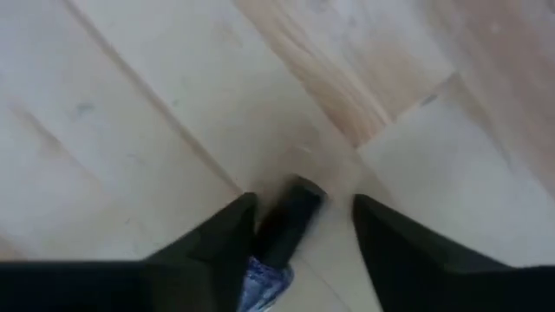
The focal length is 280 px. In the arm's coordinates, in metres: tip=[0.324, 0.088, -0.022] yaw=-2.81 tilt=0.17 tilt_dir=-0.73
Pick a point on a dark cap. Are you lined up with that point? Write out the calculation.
Dark cap: pixel (290, 217)
Where the gripper would land: (304, 204)
Gap right in the picture ≈ -0.005 m
Gap up in the picture ≈ 0.001 m
Picture right, in the arm's axes = (cos(yaw), sin(yaw)) = (cos(-2.81), sin(-2.81)) = (-0.946, -0.326)
Picture up, in the arm's axes = (-sin(yaw), cos(yaw)) = (0.326, -0.946)
Move = gap right × picture right + gap up × picture up = -0.005 × (-0.946, -0.326) + 0.001 × (0.326, -0.946) = (0.005, 0.001) m
Target = tip + move = (0.324, 0.088) + (0.005, 0.001) = (0.329, 0.089) m
Length of the move = √(0.005² + 0.001²) = 0.005 m
Lined up (within 0.02 m)? 0.005 < 0.02, so yes
